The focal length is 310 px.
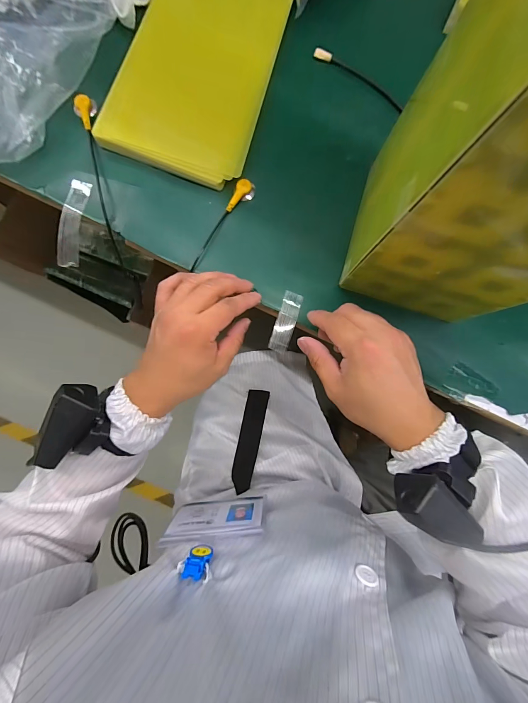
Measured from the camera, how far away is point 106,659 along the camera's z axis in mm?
180

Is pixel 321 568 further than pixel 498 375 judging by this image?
No

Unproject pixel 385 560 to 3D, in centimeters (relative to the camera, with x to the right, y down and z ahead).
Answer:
(12.1, 20.5, 30.4)

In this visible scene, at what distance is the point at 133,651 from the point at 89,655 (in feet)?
0.074

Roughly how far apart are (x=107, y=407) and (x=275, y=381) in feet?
0.863

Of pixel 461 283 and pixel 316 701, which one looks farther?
pixel 461 283

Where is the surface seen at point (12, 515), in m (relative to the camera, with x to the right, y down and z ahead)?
(-0.220, 0.144, 0.289)

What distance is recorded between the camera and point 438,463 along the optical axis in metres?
0.228

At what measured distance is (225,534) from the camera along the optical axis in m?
0.291

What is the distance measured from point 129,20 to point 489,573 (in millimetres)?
620

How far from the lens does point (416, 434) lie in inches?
9.56

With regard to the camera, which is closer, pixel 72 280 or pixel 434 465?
pixel 434 465

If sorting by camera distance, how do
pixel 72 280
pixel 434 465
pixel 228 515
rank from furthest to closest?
1. pixel 72 280
2. pixel 228 515
3. pixel 434 465

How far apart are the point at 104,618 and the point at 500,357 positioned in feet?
1.399

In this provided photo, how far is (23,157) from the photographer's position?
0.334m

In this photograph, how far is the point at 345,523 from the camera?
13.52 inches

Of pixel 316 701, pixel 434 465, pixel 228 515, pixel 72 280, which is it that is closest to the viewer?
pixel 316 701

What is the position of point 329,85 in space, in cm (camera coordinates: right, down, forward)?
(7.9, -31.6, 36.3)

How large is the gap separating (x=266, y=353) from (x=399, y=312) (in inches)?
8.92

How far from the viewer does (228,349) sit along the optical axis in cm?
30.8

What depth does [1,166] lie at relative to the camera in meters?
0.331

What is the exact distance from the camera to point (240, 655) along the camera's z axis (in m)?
0.186

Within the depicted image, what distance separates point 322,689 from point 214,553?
0.119 metres
